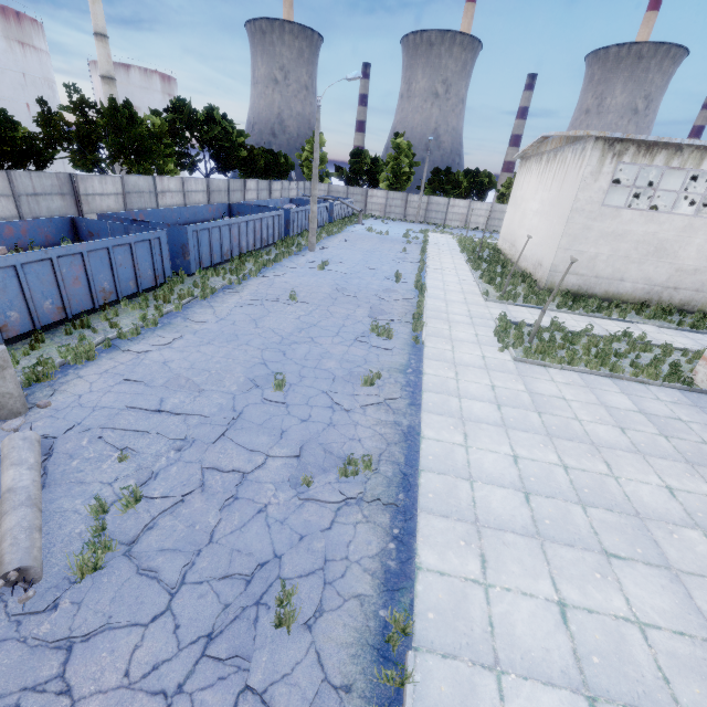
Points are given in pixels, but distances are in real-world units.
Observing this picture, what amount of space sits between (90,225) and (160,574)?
51.1 feet

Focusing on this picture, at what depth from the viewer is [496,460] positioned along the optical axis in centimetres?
737

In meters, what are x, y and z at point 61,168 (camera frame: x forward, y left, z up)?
(45.53, 37.63, 23.83)

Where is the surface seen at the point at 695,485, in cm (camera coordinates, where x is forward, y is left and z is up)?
(730, -706, -272)

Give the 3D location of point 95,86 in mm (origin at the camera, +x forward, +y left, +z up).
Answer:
(57812, 42185, 43630)

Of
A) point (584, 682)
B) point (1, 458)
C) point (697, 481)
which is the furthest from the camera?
point (697, 481)

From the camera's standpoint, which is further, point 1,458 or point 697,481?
point 697,481

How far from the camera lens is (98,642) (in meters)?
3.98

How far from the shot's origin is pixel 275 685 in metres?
3.75

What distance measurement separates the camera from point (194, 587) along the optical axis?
4590 millimetres

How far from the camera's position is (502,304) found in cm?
1784

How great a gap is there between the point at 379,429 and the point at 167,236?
1223 centimetres

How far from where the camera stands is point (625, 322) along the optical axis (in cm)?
1722

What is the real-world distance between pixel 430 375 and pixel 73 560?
8.52 m

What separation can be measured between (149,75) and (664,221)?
7396 cm

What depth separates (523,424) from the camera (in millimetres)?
8609

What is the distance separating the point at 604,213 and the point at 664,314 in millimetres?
6343

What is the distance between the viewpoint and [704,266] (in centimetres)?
1884

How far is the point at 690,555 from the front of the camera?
19.0 feet

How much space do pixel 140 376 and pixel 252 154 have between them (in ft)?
129

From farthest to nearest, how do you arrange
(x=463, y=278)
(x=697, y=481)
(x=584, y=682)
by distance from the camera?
1. (x=463, y=278)
2. (x=697, y=481)
3. (x=584, y=682)

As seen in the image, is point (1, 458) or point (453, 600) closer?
point (453, 600)

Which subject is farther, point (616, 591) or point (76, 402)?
point (76, 402)
